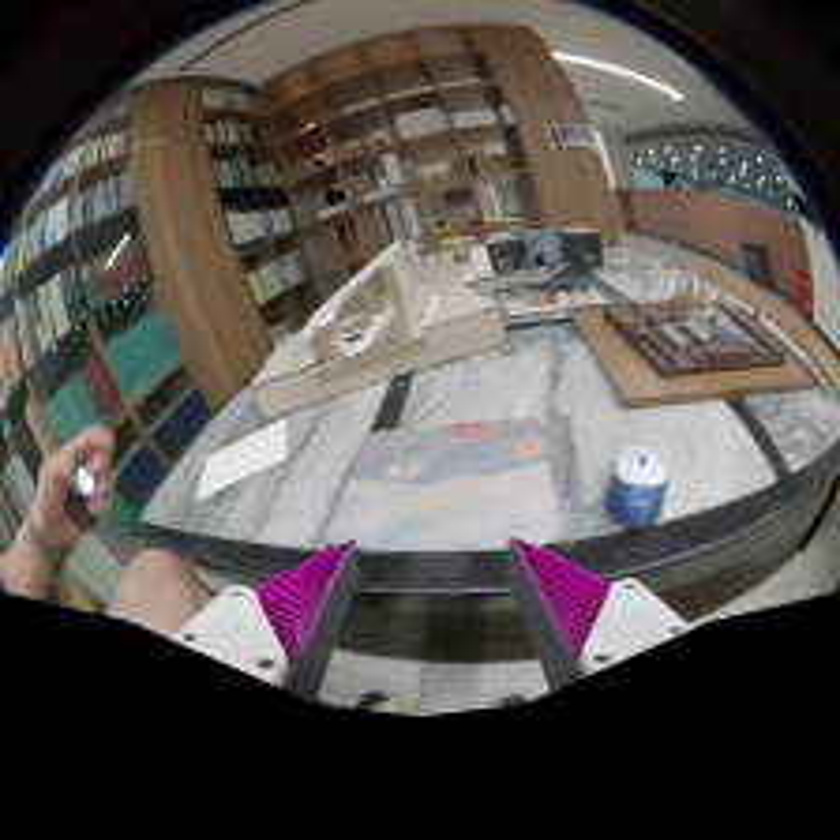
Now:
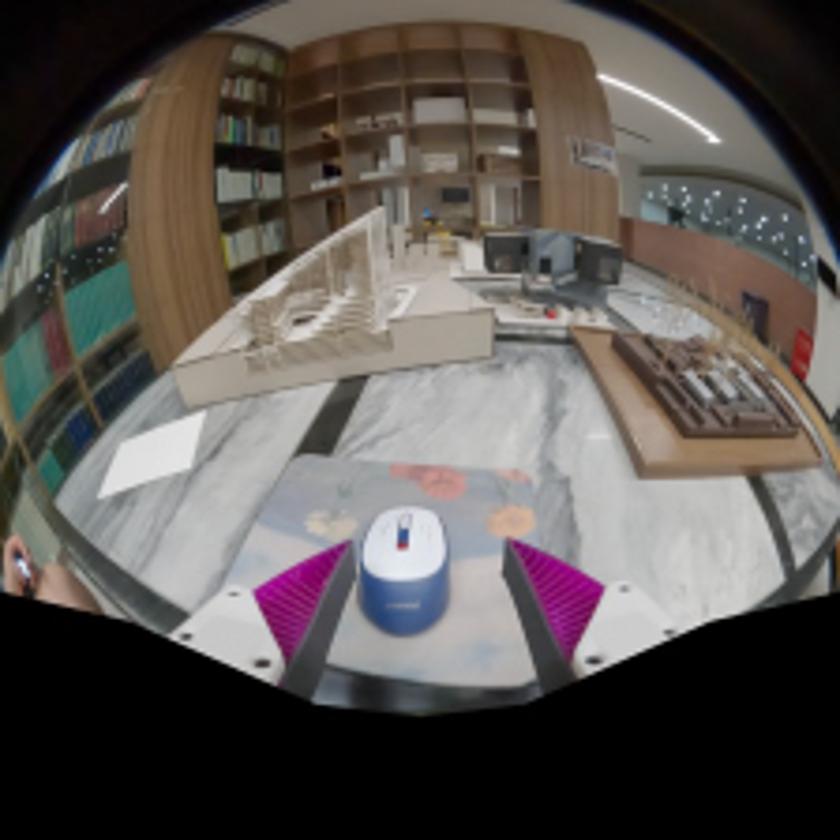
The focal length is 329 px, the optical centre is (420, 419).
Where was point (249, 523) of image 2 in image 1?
[344, 480]
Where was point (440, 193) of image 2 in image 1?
[442, 197]
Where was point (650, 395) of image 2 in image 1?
[634, 350]
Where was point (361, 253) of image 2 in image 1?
[392, 279]
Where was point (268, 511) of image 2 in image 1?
[358, 470]
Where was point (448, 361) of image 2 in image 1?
[472, 352]
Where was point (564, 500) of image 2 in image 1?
[564, 431]
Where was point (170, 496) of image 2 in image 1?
[272, 481]
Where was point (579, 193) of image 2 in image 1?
[569, 176]
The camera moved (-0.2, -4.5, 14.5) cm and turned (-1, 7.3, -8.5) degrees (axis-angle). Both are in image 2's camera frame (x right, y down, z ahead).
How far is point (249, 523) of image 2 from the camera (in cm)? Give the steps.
Match in image 1: (344, 480)
Lens distortion: too large to triangulate
Depth by eye ≈ 27.8 cm
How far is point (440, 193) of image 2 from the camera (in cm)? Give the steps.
Match in image 1: (442, 197)
Lens distortion: too large to triangulate
Depth by eye ≈ 623.9 cm
